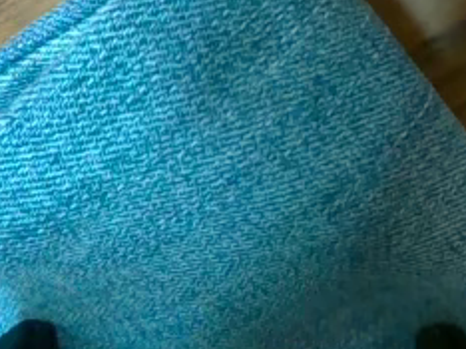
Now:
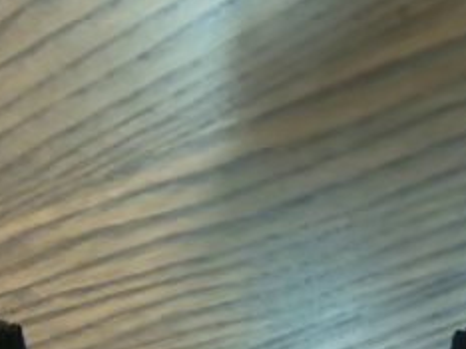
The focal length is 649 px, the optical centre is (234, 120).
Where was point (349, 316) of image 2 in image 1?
out of view
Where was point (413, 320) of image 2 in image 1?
out of view
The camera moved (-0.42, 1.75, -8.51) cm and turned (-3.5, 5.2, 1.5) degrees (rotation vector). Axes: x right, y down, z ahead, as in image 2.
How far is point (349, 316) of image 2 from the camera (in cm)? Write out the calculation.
Same point in image 1: out of view, so can't triangulate
Depth by eye ≈ 20.6 cm
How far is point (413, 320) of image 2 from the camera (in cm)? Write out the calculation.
Same point in image 1: out of view, so can't triangulate
Depth by eye ≈ 20.3 cm
